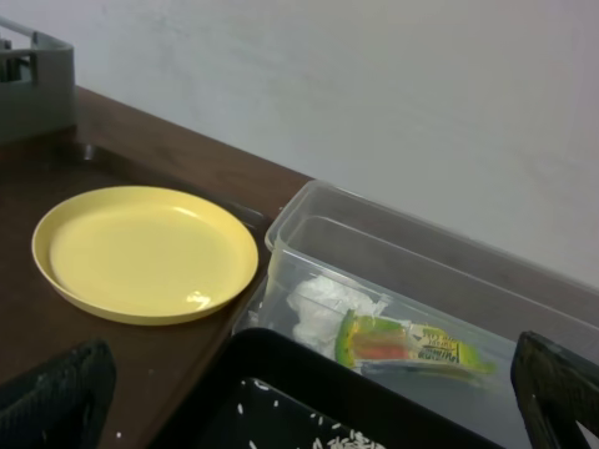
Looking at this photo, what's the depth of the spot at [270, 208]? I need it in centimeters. 50.7 cm.
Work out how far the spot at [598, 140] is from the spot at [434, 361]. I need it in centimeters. 38.6 cm.
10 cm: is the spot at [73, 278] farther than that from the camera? Yes.
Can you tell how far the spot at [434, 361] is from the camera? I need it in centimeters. 31.8 cm.
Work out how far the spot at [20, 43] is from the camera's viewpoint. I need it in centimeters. 54.9 cm.
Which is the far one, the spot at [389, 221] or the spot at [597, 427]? The spot at [389, 221].
